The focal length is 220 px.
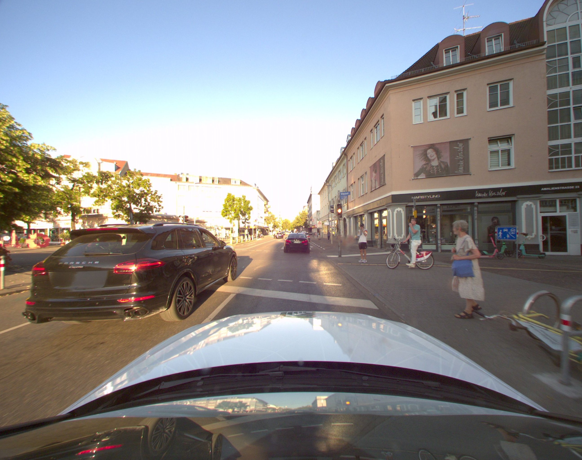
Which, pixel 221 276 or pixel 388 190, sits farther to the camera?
pixel 388 190

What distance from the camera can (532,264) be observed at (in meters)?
8.57

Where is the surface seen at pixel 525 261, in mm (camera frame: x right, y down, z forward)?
(10018, 1413, 9451)

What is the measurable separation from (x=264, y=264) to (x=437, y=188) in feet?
37.8

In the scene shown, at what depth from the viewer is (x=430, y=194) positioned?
13590mm

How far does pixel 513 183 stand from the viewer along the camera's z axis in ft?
39.9

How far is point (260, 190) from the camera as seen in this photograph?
259ft

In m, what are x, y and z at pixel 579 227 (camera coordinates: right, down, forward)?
(14.80, -0.06, 11.32)

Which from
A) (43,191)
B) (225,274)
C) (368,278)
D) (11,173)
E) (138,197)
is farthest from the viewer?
(138,197)

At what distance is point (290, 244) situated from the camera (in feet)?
48.4

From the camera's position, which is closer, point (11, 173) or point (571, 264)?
point (571, 264)

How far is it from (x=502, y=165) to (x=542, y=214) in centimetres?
330

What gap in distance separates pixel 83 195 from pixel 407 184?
33732 mm

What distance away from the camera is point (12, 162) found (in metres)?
8.75

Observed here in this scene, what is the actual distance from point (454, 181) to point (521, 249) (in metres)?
4.82

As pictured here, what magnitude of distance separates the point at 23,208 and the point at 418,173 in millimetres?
20723

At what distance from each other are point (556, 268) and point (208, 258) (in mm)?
11695

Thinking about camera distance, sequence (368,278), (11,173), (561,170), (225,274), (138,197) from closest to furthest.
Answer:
(225,274) < (368,278) < (11,173) < (561,170) < (138,197)

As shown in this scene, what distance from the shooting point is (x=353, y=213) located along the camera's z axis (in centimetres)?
2387

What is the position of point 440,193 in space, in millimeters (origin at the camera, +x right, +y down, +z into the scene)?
(8930, -2148, 13399)

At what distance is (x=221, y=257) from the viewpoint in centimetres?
580

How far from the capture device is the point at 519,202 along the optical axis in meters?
12.1
